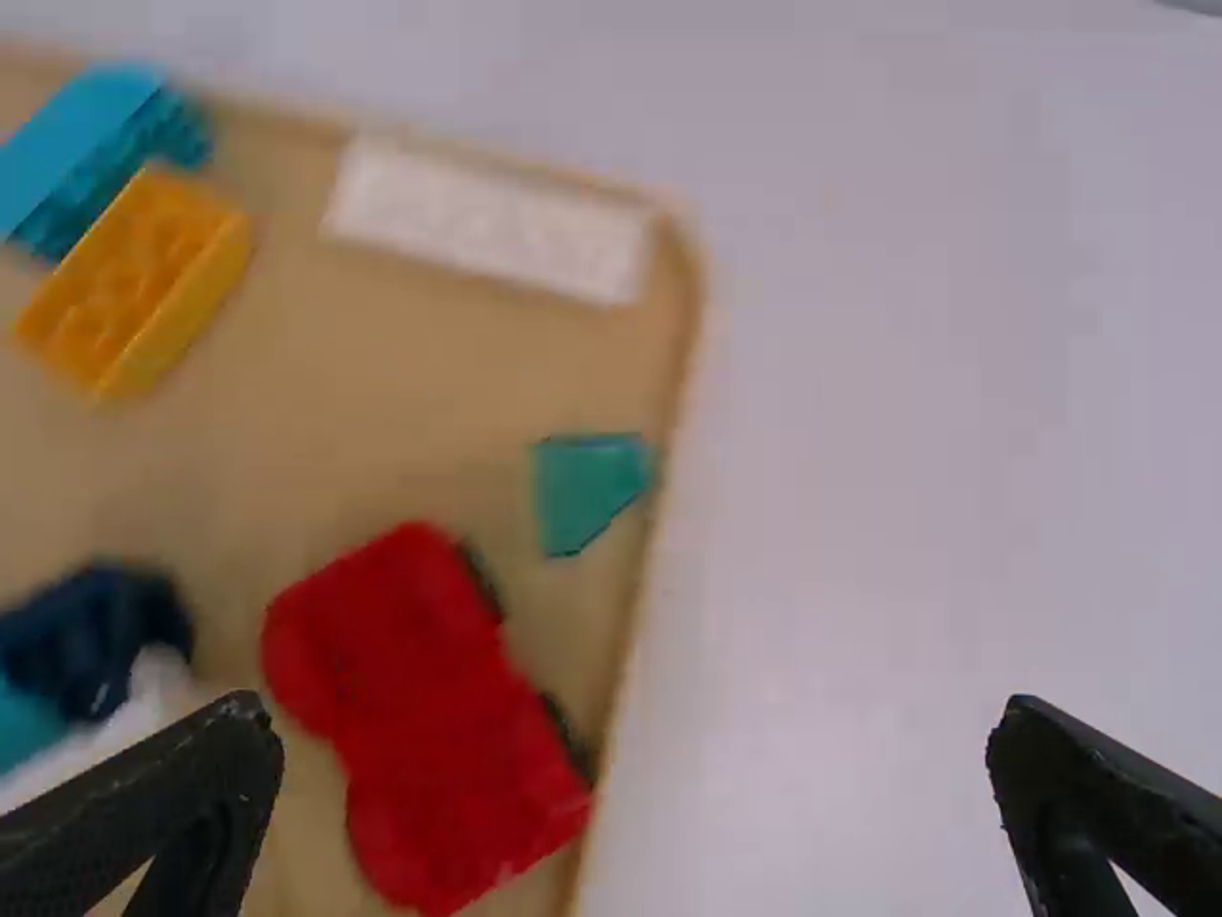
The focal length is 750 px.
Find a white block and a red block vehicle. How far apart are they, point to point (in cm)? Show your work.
White block: pixel (491, 218), depth ≈ 22.6 cm
Red block vehicle: pixel (430, 717), depth ≈ 18.8 cm
Offset across the image ≈ 13.9 cm
Depth offset = 22.6 − 18.8 = 3.8 cm
Distance = √(offset across the image² + depth offset²) = √(13.9² + 3.8²) = 14.4 cm
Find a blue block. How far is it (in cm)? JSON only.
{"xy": [96, 155], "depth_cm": 20.8}
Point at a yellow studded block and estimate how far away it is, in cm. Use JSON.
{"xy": [134, 285], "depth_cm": 20.9}
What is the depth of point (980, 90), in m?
0.26
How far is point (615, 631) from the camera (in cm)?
22.6
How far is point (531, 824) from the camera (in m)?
0.19
